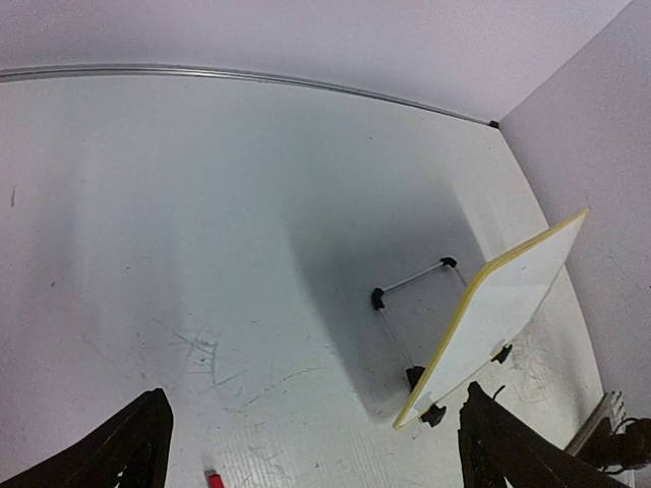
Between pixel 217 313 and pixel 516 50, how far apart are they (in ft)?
2.374

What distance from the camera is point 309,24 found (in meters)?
0.448

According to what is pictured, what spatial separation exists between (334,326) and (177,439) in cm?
19.4

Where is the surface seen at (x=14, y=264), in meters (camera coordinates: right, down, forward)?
(-0.286, 0.026, 0.241)

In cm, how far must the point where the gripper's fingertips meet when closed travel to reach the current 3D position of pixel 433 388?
23.6

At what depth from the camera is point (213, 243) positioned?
0.342 m

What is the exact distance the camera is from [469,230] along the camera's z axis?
1.736ft

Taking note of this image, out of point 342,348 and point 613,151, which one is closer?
point 342,348

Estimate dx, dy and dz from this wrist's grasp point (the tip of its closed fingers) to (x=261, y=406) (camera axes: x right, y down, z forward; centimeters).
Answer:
(-5.1, 10.3, 19.7)

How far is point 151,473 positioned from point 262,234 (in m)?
0.304

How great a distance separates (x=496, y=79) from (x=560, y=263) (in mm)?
472

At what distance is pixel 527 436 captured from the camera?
0.062 meters

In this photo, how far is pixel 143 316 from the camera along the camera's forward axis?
282 millimetres

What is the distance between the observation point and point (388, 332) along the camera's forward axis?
1.251 feet

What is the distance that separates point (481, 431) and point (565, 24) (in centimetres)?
78.8

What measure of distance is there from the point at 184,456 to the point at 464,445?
255mm

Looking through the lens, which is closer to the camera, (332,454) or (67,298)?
(67,298)

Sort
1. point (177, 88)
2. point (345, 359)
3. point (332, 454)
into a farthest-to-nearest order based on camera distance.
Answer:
point (177, 88)
point (345, 359)
point (332, 454)

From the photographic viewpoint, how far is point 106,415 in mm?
230

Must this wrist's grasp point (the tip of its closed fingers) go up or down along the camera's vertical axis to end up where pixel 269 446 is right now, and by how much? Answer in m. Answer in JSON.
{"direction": "down", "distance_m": 0.139}

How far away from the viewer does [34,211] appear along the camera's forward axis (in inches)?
10.59

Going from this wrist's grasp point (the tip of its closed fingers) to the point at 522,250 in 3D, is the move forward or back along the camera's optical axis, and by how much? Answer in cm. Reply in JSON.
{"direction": "forward", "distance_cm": 13.6}

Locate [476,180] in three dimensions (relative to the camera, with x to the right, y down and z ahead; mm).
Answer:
(305, -109, 608)

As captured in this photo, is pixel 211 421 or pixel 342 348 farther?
pixel 342 348

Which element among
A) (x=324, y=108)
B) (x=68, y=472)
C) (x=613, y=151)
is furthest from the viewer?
(x=613, y=151)

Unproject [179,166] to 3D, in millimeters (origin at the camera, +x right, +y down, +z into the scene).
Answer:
(-154, -80, 363)

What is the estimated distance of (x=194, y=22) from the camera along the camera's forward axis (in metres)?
0.394
